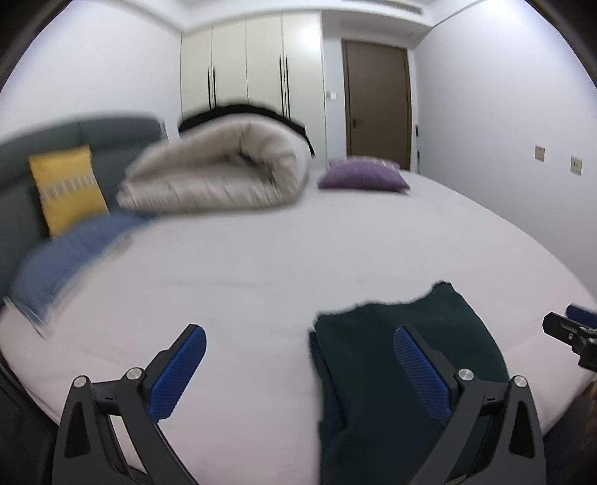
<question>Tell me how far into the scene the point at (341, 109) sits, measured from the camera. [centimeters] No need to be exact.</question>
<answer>about 245 cm</answer>
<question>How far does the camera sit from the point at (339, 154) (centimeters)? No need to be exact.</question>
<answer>about 273 cm</answer>
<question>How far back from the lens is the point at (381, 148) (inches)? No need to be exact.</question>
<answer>about 107 in</answer>
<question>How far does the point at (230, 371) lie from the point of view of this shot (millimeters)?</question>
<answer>about 266 mm</answer>
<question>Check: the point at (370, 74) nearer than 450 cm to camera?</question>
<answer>yes</answer>
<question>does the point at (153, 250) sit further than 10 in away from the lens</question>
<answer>yes</answer>
